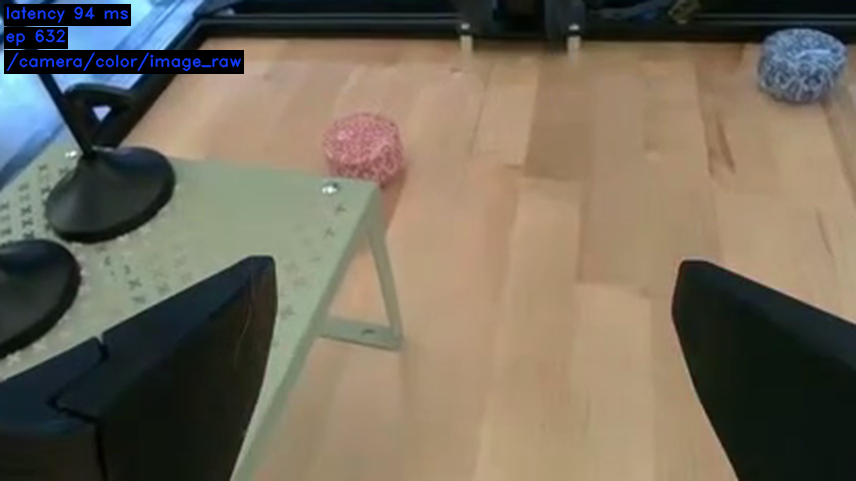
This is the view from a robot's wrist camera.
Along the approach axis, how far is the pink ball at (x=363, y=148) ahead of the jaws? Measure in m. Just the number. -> 0.411
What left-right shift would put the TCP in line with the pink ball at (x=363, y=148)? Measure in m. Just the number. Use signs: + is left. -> 0.049
